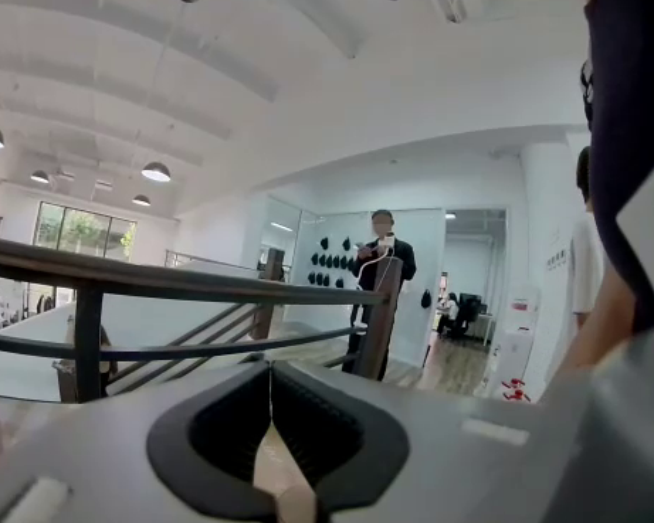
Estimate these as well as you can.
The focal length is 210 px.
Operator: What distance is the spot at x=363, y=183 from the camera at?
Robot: Approx. 3.36 m.
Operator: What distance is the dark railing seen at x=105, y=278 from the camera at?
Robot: Approx. 0.31 m.
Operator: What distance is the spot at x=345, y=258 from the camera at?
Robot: Approx. 3.85 m.
